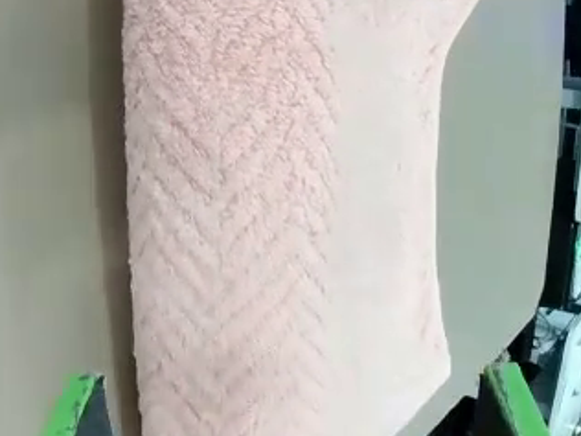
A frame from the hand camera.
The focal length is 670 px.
Input: Guess how far the towel at <278, 225> is from the lens. I need it in cm.
Output: 21.3
Input: Please report the distance between the lens and the spot at <526, 159>. I need it in cm.
Output: 65.7
Input: How far is the spot at <480, 10> from me, looking through this camera (cm)?
Output: 49.4
Input: How far back from the lens is the spot at <155, 332> (cm)?
Output: 22.2
Input: Determine whether the spot at <274, 78> is positioned farther from the camera than the spot at <471, 78>.
Output: no
Input: depth from camera for the spot at <276, 116>
I need it in cm.
Output: 20.5
